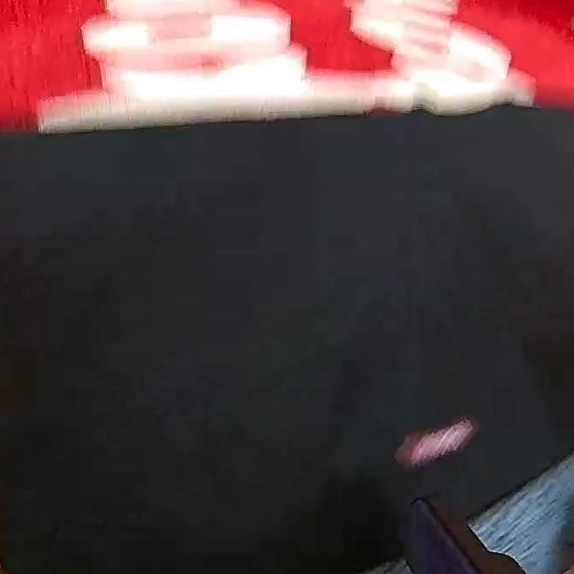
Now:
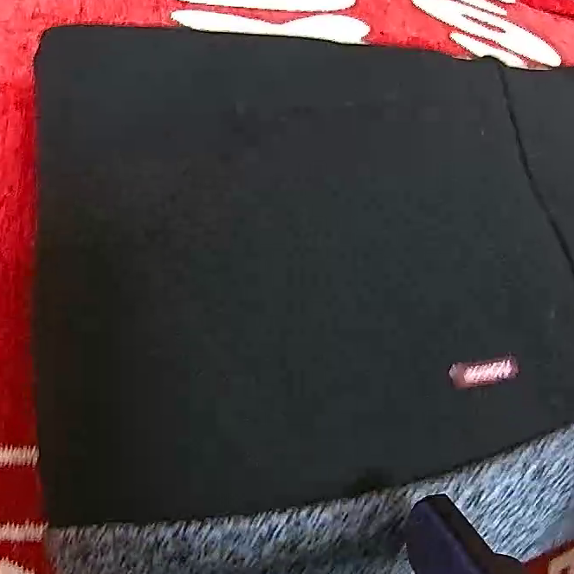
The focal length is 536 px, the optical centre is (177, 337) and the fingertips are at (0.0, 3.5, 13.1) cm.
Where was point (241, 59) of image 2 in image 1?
[166, 148]
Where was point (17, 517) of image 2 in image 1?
out of view
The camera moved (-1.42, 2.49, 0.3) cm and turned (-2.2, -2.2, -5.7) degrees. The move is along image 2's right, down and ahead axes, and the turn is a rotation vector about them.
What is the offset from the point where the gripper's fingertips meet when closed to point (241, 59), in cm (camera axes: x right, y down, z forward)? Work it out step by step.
In image 1: (166, 148)
Lens distortion: too large to triangulate
Depth by eye ≈ 16.9 cm
Right of the camera ≈ 2.3 cm
Down from the camera ≈ -9.8 cm
Offset = (right, down, depth) - fingertips = (2.3, -9.8, 16.9) - (0.0, 3.5, 13.1) = (2.3, -13.3, 3.8) cm
Between the fingers? no
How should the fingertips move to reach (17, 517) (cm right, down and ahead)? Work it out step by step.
In image 1: out of view, so can't triangulate
Depth by eye ≈ 16.9 cm
Right of the camera ≈ -5.4 cm
Down from the camera ≈ 6.1 cm
Offset = (right, down, depth) - fingertips = (-5.4, 6.1, 16.9) - (0.0, 3.5, 13.1) = (-5.4, 2.6, 3.8) cm
Between the fingers? no
